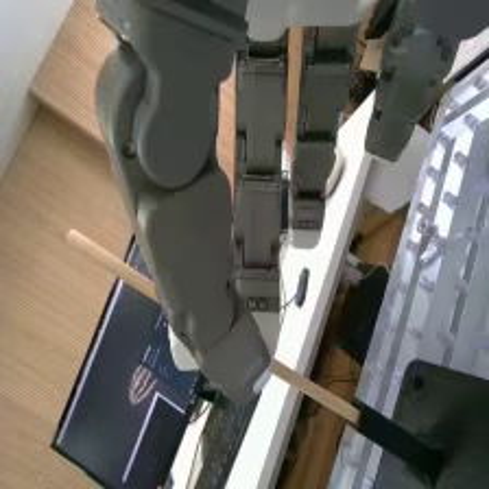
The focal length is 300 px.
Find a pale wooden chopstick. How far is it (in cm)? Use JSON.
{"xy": [311, 389], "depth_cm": 13.5}
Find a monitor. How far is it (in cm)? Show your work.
Pixel: (125, 372)
Endpoints: (79, 371), (191, 415)
Apparent size = √((191 - 79)² + (415 - 371)²) = 120 px
True size ≈ 33.0 cm
Distance = focal length × true size / apparent size = 300 × 33.0 / 120 = 82.5 cm
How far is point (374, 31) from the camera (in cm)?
218.9
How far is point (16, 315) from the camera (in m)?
2.375
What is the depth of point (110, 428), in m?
0.824
